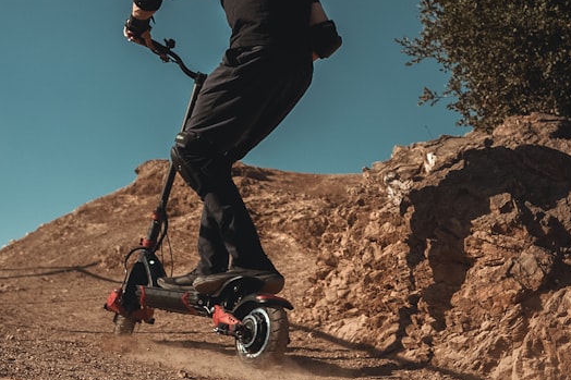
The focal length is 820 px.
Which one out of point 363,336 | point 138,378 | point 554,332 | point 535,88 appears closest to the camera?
point 138,378

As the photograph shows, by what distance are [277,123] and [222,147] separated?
0.45 meters

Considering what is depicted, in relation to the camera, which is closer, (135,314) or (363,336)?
(135,314)

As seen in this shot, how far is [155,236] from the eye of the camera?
20.8 ft

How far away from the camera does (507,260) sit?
26.3 feet

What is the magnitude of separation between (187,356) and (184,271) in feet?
18.4

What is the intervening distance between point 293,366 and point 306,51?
141 inches

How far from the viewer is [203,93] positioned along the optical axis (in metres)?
5.43

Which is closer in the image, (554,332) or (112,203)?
(554,332)

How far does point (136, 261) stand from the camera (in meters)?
6.31

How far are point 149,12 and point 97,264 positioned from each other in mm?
8777

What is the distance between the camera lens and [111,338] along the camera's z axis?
8776 mm

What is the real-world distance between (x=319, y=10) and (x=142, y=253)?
88.2 inches

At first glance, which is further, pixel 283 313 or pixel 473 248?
pixel 473 248

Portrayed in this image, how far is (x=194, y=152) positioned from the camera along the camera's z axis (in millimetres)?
5360

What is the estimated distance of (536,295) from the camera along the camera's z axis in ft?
25.3

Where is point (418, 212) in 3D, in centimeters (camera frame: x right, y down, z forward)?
(140, 24, 857)

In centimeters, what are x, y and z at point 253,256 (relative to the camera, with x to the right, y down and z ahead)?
(-20, 42, 535)

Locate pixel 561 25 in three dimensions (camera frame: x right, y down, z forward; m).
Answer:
(4.41, -2.63, 12.67)

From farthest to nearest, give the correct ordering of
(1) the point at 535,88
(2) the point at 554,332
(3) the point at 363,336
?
(1) the point at 535,88, (3) the point at 363,336, (2) the point at 554,332

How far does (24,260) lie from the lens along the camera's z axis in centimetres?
1466

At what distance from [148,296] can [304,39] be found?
2.10m

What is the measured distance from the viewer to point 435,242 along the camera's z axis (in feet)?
27.8
